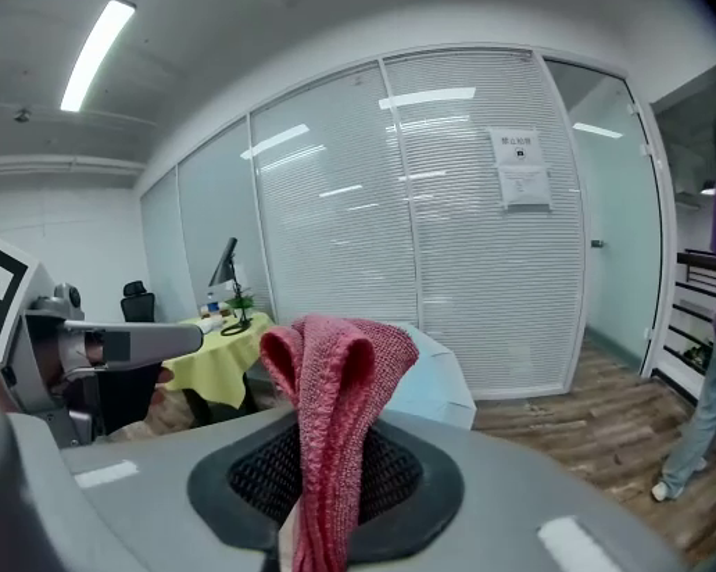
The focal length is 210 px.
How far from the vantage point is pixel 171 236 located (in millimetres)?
2015

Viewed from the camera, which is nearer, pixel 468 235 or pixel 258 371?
pixel 468 235

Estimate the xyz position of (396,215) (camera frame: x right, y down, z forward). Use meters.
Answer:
(0.264, -0.475, 1.398)

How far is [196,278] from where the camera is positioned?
1978 mm

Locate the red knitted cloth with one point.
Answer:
(335, 410)

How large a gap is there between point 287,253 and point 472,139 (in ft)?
5.207

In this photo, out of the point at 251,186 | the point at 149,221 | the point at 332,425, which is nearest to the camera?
the point at 332,425

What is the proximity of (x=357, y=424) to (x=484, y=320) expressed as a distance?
159.4 cm

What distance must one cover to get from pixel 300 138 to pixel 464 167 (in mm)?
1225

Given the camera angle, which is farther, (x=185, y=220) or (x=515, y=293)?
(x=185, y=220)

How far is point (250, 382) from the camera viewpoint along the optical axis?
1.870m

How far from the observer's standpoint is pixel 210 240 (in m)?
1.827

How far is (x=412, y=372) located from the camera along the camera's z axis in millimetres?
1015

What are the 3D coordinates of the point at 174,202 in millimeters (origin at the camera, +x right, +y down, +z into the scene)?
(-2214, -1076, 1910)

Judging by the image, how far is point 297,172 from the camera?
58.83 inches

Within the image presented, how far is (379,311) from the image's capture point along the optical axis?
60.96 inches

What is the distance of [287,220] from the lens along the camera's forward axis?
1.579m

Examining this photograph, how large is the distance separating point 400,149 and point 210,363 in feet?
5.647
